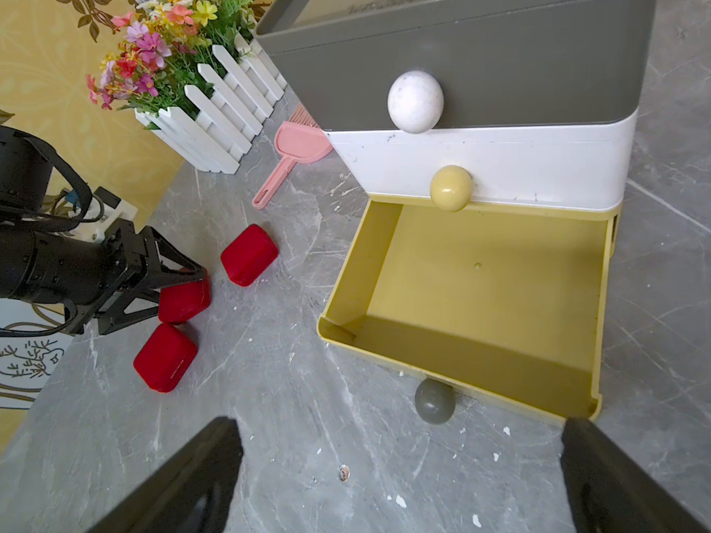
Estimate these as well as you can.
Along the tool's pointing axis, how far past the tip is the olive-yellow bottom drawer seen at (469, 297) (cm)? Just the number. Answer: 19.1
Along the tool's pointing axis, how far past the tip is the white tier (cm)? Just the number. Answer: 13.5
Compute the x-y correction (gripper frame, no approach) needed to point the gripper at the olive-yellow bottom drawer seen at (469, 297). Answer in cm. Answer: 6.5 to the right, 9.7 down
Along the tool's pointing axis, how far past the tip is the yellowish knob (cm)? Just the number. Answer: 15.7
